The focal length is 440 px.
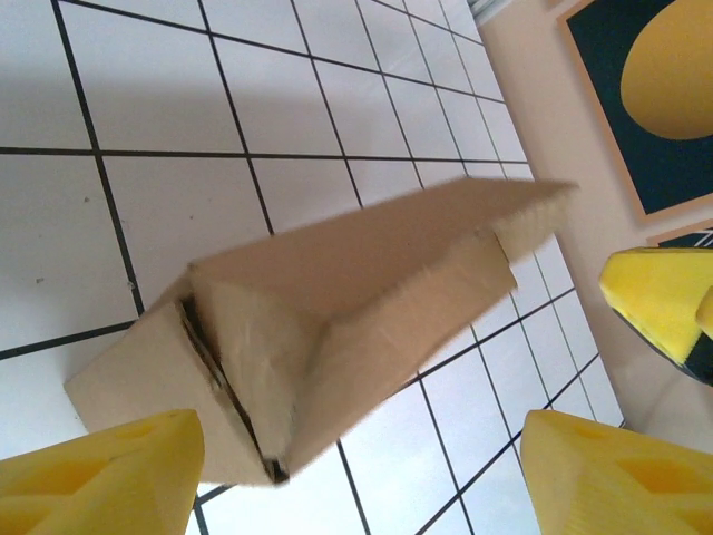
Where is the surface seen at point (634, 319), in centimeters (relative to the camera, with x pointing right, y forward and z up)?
(13.2, 20.5, -2.3)

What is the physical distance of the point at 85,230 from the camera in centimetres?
23.3

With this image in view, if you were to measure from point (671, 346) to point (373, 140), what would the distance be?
0.986ft

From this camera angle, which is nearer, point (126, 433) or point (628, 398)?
point (126, 433)

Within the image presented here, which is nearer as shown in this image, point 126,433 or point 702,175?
point 126,433

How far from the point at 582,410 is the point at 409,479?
1.086 feet

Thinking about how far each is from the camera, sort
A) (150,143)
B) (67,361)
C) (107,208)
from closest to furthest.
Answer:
1. (67,361)
2. (107,208)
3. (150,143)

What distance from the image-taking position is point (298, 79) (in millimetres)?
378

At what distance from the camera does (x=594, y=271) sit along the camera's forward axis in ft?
2.163

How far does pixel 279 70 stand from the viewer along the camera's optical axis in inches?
14.40

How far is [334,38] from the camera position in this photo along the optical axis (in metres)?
0.431

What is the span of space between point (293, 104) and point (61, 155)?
185 mm

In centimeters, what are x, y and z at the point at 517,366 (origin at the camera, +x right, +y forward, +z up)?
(17.7, 47.8, -10.5)

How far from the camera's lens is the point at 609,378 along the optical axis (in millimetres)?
657

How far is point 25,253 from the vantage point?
0.212 m

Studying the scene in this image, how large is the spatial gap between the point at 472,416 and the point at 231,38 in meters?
0.379

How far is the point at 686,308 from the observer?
20.0cm

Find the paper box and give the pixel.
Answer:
[333, 323]
